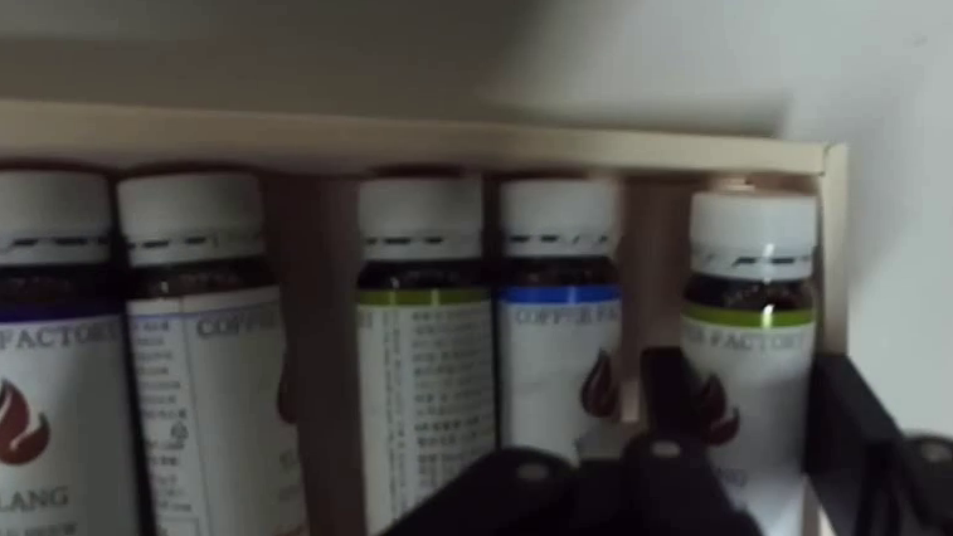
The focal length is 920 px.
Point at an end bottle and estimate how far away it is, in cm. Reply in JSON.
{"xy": [762, 344], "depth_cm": 16.3}
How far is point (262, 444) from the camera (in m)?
0.151
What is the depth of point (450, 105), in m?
0.179
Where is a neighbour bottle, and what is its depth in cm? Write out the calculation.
Location: (555, 318)
Endpoints: (497, 318), (621, 318)
Apparent size = 621 - 497 = 124 px
Real size ≈ 2.3 cm
Distance from the camera = focal length · real size / apparent size = 920 · 2.3 / 124 = 17.1 cm
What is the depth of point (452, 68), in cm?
17.9
